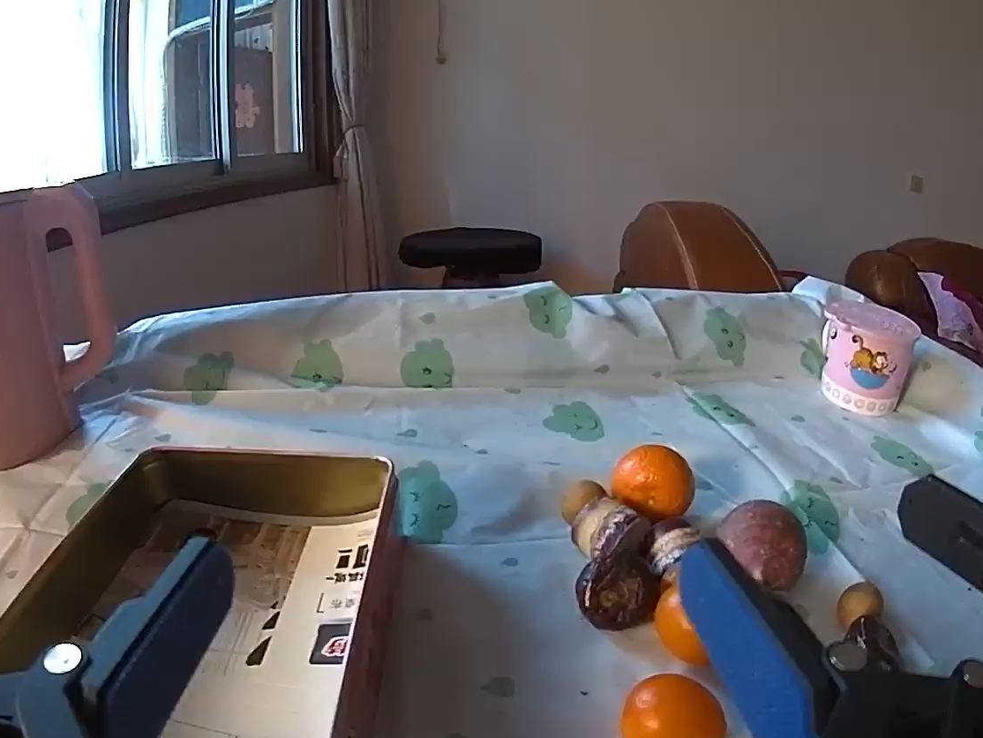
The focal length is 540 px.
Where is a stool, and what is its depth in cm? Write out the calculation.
Position in the image: (470, 251)
Edges: (399, 257), (542, 257)
Apparent span = 542 − 399 = 143 px
True span ≈ 57.5 cm
Depth = focal length × true span ÷ apparent span = 540 × 57.5 ÷ 143 = 217.1 cm
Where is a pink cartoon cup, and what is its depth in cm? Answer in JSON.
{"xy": [867, 359], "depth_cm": 36.9}
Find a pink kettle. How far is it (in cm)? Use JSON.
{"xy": [3, 333], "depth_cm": 30.1}
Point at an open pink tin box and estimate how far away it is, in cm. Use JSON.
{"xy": [258, 633], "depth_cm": 21.0}
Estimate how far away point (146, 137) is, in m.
1.30
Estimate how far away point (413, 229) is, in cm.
260.6
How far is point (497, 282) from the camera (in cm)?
218.3
